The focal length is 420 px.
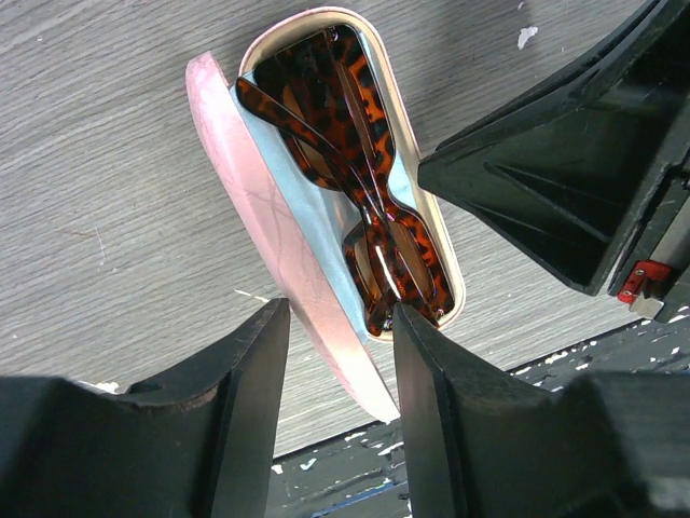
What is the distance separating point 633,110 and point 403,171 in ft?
0.318

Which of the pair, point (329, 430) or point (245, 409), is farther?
point (329, 430)

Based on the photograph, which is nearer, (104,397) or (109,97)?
(104,397)

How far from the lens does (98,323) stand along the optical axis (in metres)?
0.219

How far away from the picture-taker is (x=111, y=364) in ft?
0.757

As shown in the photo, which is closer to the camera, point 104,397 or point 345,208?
point 104,397

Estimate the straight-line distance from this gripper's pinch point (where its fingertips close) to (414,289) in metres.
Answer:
0.059

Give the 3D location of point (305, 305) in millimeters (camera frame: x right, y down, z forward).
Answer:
(-14, 15, 145)

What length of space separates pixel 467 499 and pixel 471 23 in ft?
0.606

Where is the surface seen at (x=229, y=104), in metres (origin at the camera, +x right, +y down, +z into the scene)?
(-0.035, -0.047, 0.125)

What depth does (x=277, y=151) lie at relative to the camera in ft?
0.525

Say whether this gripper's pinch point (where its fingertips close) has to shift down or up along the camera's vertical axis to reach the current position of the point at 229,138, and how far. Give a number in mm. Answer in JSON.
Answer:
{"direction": "up", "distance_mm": 54}

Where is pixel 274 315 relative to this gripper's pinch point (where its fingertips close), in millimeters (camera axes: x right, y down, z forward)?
(-19, -1, -25)

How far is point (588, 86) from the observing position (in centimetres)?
10.5

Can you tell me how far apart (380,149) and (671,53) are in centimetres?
10.2

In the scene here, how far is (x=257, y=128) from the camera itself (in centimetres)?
15.5

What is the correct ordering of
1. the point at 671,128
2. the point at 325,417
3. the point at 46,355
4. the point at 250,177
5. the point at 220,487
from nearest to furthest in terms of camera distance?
the point at 220,487, the point at 671,128, the point at 250,177, the point at 46,355, the point at 325,417

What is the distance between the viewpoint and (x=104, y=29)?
0.536 ft

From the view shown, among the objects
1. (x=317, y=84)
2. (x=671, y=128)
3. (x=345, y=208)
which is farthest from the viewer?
(x=345, y=208)

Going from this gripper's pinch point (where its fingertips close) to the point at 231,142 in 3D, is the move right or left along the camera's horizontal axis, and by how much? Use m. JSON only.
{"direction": "left", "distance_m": 0.032}

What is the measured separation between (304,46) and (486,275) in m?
0.154

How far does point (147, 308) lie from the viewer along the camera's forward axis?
21.9cm

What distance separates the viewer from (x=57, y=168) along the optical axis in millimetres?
183

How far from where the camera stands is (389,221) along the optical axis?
18.8 cm

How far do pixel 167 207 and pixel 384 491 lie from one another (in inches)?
9.92

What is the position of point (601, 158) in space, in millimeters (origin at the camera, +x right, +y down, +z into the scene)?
(73, -29, 120)

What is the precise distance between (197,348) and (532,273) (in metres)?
0.195
